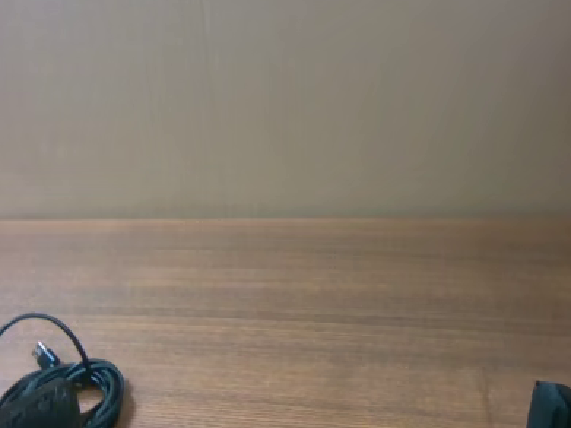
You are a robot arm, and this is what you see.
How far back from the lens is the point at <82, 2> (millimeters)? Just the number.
597
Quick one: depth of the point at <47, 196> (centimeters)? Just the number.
71.8
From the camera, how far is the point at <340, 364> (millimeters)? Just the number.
372
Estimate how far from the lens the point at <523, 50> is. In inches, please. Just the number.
21.0
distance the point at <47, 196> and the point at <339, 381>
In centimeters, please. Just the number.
55.7
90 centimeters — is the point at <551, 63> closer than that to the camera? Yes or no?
yes
